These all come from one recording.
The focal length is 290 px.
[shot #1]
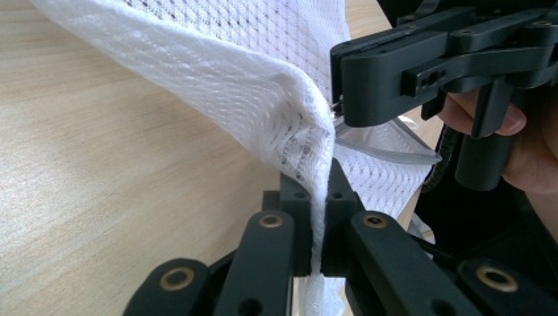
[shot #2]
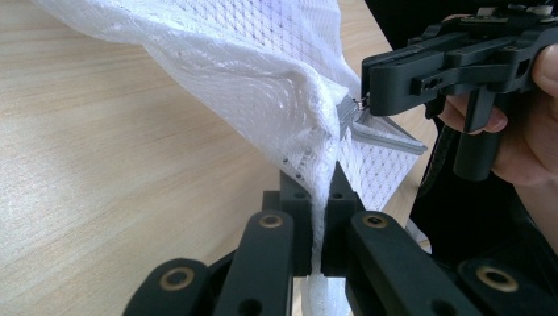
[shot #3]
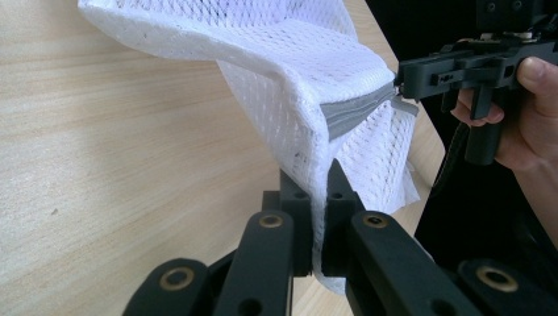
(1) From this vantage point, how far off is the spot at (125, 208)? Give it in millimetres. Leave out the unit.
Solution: 126
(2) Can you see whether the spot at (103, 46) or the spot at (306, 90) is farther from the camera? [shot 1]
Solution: spot at (103, 46)
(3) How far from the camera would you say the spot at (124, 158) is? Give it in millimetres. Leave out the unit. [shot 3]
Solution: 133
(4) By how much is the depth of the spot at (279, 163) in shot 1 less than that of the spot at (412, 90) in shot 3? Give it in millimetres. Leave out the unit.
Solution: 102
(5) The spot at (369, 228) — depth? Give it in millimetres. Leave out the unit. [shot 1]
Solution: 68
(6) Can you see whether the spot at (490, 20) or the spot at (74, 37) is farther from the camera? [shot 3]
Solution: spot at (490, 20)
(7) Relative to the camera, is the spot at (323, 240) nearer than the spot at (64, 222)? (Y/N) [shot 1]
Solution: Y
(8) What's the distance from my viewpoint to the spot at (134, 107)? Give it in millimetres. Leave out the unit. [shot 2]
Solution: 140
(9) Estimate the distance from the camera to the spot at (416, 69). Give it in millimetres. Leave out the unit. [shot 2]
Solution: 136
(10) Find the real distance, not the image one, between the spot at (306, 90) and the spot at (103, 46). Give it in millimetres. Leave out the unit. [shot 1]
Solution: 83
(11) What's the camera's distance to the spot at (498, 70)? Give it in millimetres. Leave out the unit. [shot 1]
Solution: 103
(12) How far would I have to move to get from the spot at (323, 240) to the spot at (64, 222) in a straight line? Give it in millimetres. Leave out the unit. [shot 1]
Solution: 92
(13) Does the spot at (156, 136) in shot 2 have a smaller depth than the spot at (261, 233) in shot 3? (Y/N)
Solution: N
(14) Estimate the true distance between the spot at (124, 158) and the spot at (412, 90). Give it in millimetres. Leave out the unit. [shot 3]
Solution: 185
